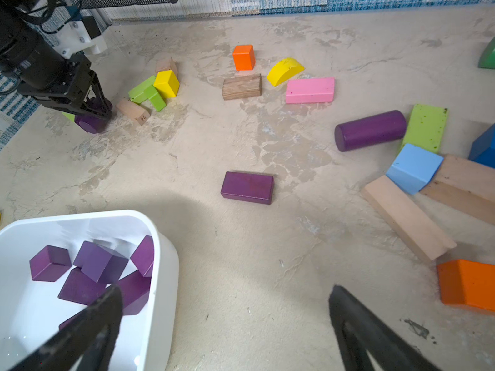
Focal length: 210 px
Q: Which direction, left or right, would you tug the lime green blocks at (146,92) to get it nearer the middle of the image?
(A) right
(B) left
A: A
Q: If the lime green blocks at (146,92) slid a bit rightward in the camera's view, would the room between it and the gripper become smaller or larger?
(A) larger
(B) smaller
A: B
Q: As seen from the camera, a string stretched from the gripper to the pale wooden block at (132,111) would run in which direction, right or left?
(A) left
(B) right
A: A
